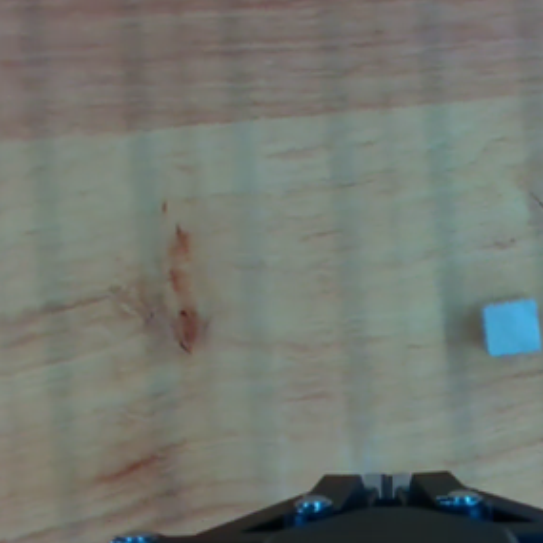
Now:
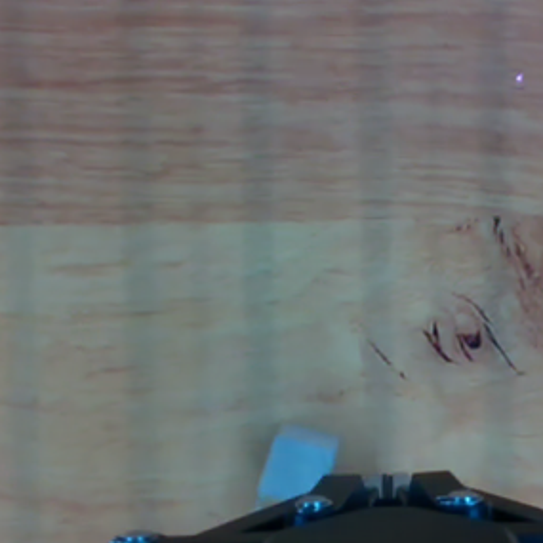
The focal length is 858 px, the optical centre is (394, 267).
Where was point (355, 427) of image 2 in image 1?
[527, 268]
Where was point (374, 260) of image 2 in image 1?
[533, 127]
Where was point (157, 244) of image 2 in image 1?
[352, 128]
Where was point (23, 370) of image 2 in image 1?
[250, 240]
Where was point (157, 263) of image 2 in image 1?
[353, 144]
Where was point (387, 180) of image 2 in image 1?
[540, 60]
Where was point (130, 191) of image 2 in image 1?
[328, 85]
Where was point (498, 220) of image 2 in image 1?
out of view
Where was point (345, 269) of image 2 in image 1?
[510, 137]
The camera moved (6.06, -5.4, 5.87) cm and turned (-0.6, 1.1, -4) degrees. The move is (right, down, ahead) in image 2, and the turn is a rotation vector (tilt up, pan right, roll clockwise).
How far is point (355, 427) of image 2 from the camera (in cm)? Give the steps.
Same point in image 1: (527, 268)
Lens distortion: small
Without the rotation = (527, 268) rotated by (0.6, -1.1, 4) degrees = (510, 268)
Shift in y = 268 - 427 = -159 px
Pixels from centre = 268 - 267 = 1 px
Depth = (focal length * move down - pixels from centre * move ahead) / shift = (858 * (-5.4) - 1 * 5.87) / (-159) = (-4633.2 - 5.87) / (-159) = -4639.07 / (-159) = 29.2 cm
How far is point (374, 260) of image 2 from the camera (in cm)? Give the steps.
Same point in image 1: (533, 127)
Lens distortion: small
Without the rotation = (533, 127) rotated by (0.6, -1.1, 4) degrees = (526, 128)
Shift in x = 526 - 374 = 152 px
Pixels from centre = 526 - 394 = 132 px
Depth = (focal length * move right - pixels from centre * move ahead) / shift = (858 * 6.06 - 132 * 5.87) / 152 = (5199.48 - 774.84) / 152 = 4424.64 / 152 = 29.1 cm
